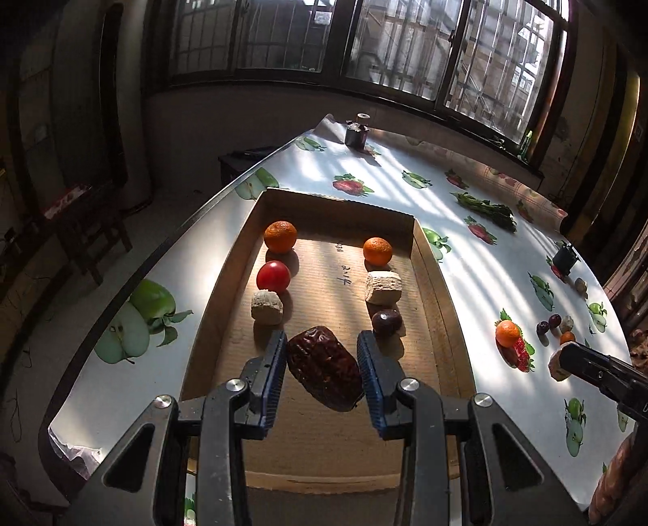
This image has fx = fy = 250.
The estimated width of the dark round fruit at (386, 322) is 3 centimeters.
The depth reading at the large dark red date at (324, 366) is 10 centimeters.
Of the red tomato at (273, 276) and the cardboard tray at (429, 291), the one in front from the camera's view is the red tomato.
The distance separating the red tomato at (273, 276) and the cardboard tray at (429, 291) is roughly 16 centimeters.
